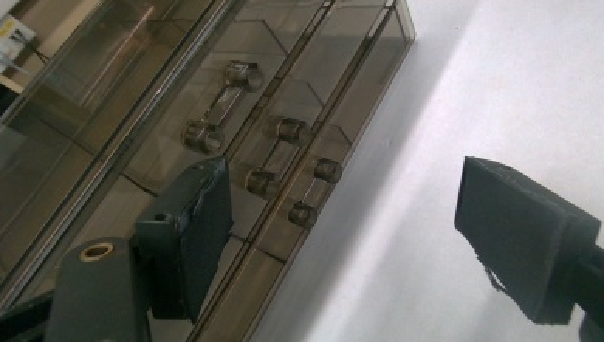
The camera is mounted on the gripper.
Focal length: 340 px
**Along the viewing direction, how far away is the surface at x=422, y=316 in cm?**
13.2 cm.

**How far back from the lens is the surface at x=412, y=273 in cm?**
14.1 cm.

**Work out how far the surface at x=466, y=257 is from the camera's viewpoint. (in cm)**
13.4 cm.

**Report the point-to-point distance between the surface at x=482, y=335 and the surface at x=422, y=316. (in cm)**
2.2 cm.

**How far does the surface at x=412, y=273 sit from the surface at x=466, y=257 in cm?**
2.3 cm.

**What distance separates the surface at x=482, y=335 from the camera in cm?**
12.0 cm.

